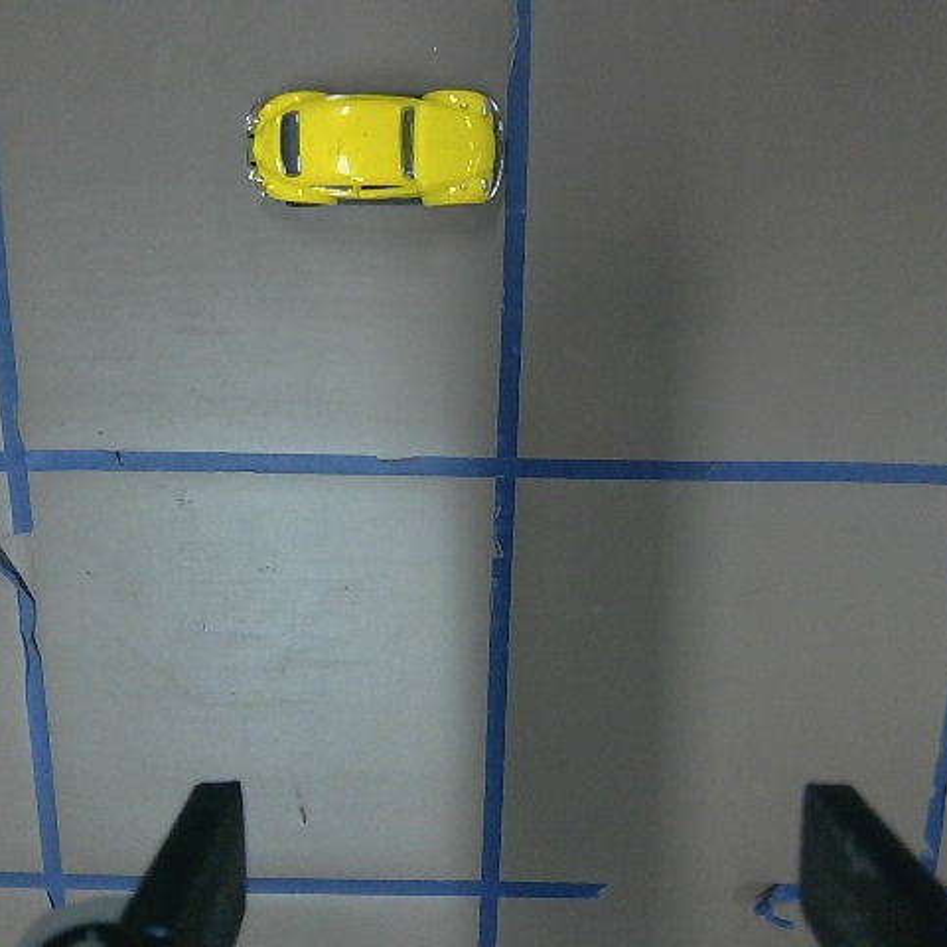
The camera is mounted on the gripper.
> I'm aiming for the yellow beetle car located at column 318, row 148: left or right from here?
That's left.
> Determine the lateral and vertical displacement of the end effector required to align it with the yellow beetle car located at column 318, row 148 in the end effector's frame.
It's 6.6 cm left and 17.1 cm up.
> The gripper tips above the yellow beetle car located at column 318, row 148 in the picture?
No.
